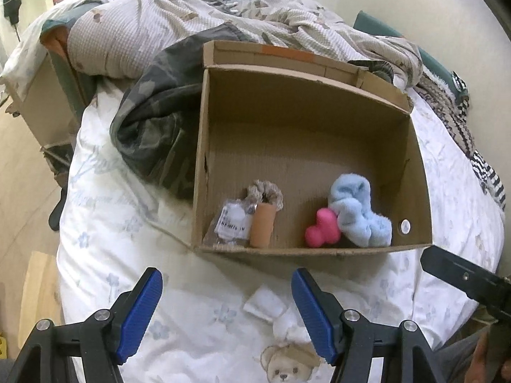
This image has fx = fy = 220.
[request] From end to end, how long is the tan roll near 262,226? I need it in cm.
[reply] Approximately 5.1 cm.
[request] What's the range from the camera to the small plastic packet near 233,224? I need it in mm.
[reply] It's 242 mm away.
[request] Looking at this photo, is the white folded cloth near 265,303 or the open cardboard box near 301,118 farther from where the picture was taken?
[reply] The open cardboard box, it's more distant.
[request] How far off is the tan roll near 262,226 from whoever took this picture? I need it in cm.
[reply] Roughly 24.3 cm from the viewpoint.
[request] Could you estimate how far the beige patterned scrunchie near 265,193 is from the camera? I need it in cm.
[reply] Its depth is about 27.2 cm.
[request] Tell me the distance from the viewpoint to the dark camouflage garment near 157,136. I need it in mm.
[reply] Its depth is about 265 mm.
